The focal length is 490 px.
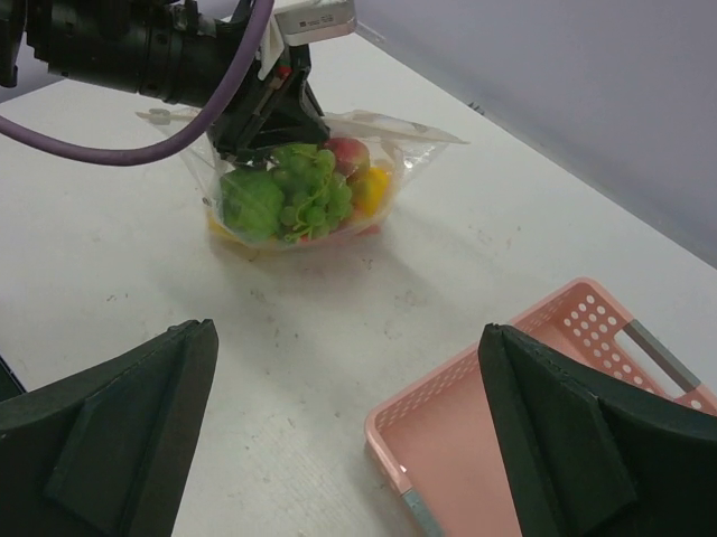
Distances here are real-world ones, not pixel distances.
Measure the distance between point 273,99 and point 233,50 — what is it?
0.124 feet

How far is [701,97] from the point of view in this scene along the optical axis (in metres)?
0.58

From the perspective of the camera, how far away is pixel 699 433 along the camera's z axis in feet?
0.20

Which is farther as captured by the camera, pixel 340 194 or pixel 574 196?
pixel 574 196

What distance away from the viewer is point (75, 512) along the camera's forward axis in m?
0.07

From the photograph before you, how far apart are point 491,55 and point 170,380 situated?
0.77 m

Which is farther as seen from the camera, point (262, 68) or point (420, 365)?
point (420, 365)

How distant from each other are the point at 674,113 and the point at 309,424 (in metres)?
0.58

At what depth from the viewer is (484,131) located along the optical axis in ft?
2.47

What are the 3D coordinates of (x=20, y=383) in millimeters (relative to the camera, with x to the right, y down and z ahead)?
(-319, 109, 453)

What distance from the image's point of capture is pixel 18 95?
668 mm

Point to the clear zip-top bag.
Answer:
[301, 179]

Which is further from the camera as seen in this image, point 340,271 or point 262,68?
point 340,271

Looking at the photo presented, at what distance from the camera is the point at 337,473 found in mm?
443

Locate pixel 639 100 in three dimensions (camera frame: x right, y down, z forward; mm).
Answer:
(367, -221, 632)

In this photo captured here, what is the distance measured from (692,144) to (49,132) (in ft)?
2.74

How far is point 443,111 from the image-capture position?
76.5 cm

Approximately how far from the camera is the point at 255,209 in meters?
0.44
